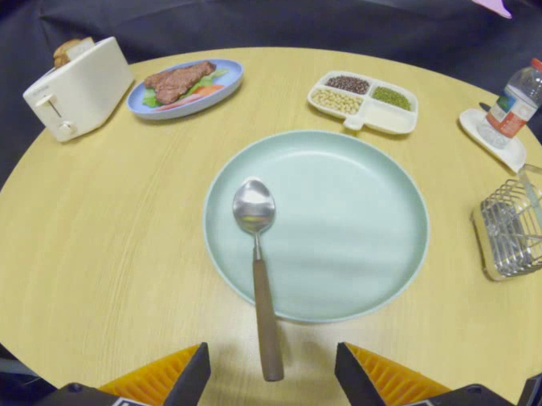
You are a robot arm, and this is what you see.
what depth is the table @ x=82, y=265 at It's 215 millimetres away.
Under 100 millimetres from the camera, the spoon @ x=258, y=265? Reply YES or NO. NO
Please tell me whether the plate @ x=359, y=221 or the surface at x=265, y=402 is farther from the camera. The plate @ x=359, y=221, I'd say.
Distance, the table @ x=82, y=265 to the spoon @ x=258, y=265? ~198 millimetres
Check: the surface at x=407, y=91 nearer than 190 millimetres to camera? Reply YES or NO. NO
